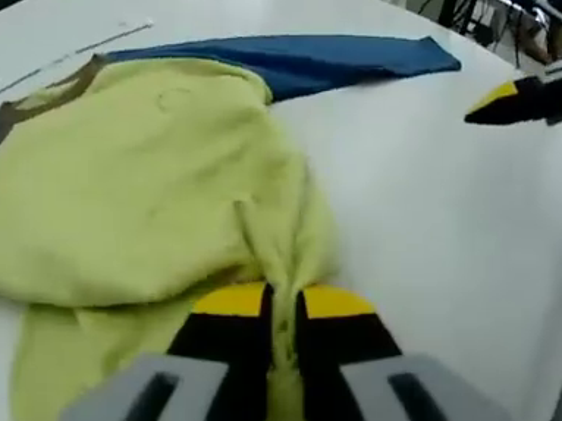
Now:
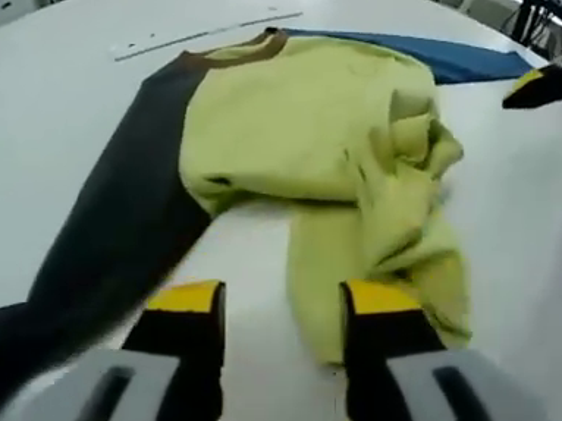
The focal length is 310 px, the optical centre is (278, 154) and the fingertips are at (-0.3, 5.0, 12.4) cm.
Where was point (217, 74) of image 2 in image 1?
[20, 128]
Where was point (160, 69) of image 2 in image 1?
out of view
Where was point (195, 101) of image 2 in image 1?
out of view
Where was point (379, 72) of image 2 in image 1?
[194, 101]
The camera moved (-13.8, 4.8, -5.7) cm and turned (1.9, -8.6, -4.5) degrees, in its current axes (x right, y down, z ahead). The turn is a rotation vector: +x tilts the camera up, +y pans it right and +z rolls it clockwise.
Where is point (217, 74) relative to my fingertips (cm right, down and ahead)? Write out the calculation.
Match in image 1: (20, 128)
Lens distortion: too large to triangulate
Depth ≈ 29.2 cm
Right of the camera ≈ -5.9 cm
Down from the camera ≈ -7.8 cm
From the fingertips = (right, down, depth) - fingertips = (-5.9, -7.8, 29.2) - (-0.3, 5.0, 12.4) = (-5.6, -12.8, 16.8) cm
Would closing now pinch that exact spot? no
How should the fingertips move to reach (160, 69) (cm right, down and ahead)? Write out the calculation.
Match in image 1: out of view, so can't triangulate
Depth ≈ 29.9 cm
Right of the camera ≈ -12.3 cm
Down from the camera ≈ -8.8 cm
From the fingertips = (right, down, depth) - fingertips = (-12.3, -8.8, 29.9) - (-0.3, 5.0, 12.4) = (-12.0, -13.8, 17.5) cm
Would closing now pinch that exact spot? no
